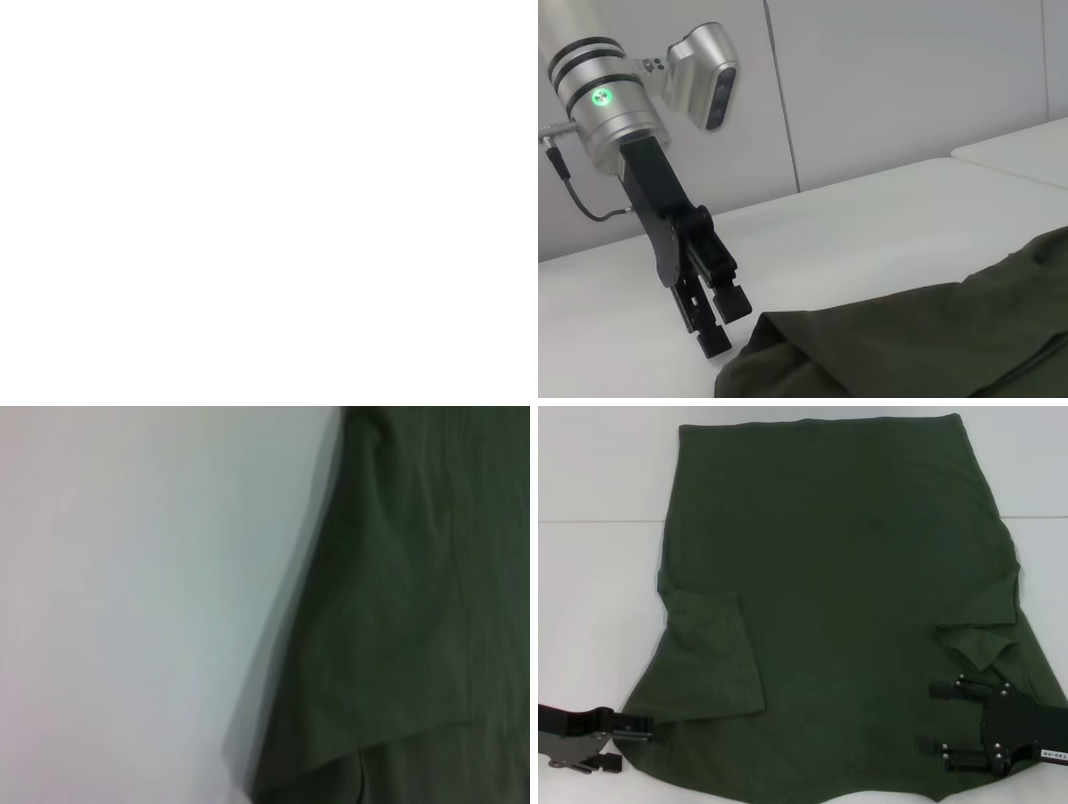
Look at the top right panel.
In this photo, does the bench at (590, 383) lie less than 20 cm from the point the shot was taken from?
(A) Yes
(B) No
B
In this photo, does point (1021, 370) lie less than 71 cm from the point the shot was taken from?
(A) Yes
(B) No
A
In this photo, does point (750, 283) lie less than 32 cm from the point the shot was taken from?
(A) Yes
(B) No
B
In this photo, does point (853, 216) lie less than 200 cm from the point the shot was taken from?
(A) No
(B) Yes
B
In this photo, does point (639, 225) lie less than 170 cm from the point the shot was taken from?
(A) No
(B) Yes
B
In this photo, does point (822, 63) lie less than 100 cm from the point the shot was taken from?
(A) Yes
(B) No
A
